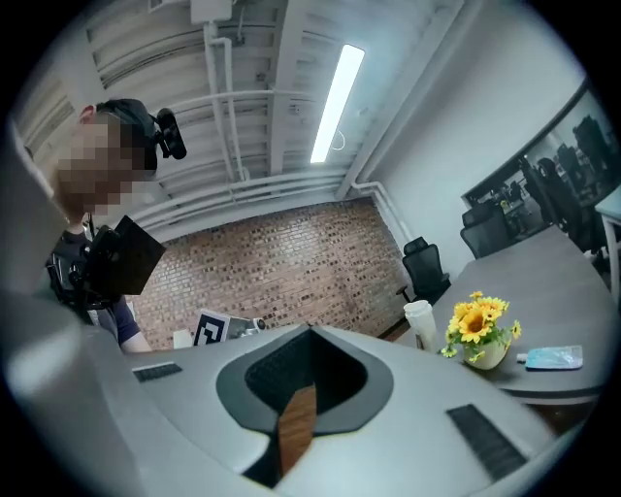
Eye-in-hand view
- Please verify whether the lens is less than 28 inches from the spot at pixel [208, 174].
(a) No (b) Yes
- a
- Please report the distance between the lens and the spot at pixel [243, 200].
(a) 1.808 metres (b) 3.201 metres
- a
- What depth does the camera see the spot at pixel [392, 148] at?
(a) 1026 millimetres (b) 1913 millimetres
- b
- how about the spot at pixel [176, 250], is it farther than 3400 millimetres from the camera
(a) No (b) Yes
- a
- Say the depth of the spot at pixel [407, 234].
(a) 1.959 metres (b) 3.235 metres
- a
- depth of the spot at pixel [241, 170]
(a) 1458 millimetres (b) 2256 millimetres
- a
